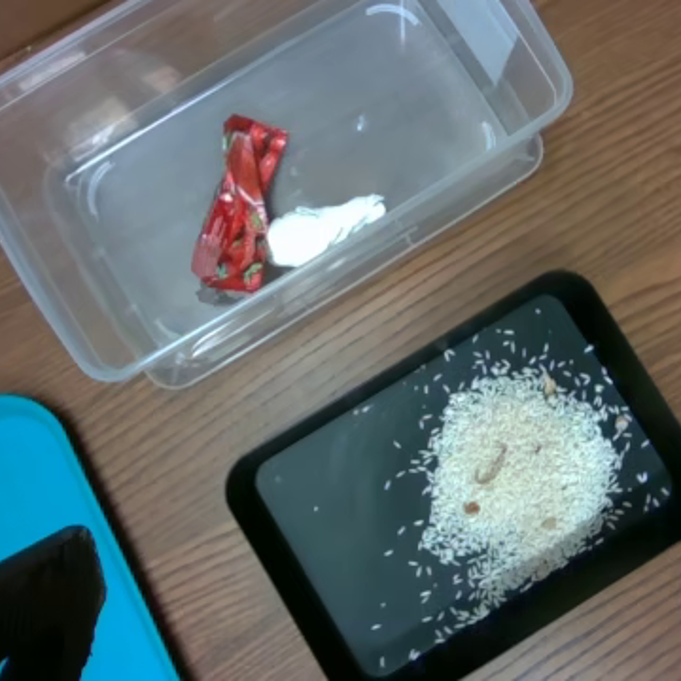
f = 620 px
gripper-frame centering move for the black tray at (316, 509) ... Left: 0.05 metres, then down: 0.21 metres.
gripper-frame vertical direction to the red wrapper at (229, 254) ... Down.
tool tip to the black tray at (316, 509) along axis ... 0.26 metres.
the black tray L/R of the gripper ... Left.
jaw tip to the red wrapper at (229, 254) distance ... 0.33 metres.
